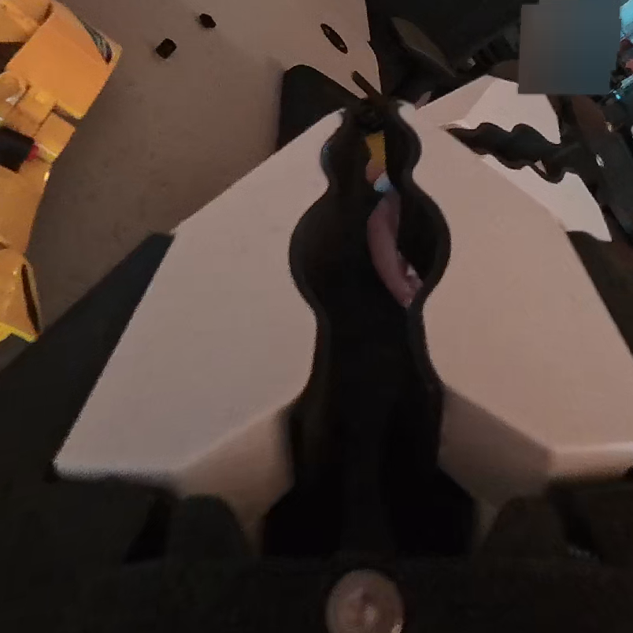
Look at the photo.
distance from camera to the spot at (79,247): 22.8 centimeters.
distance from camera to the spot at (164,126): 29.4 centimeters.
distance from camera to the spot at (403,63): 92.5 centimeters.
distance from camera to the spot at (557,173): 19.9 centimeters.
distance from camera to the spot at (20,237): 16.2 centimeters.
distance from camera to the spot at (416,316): 8.6 centimeters.
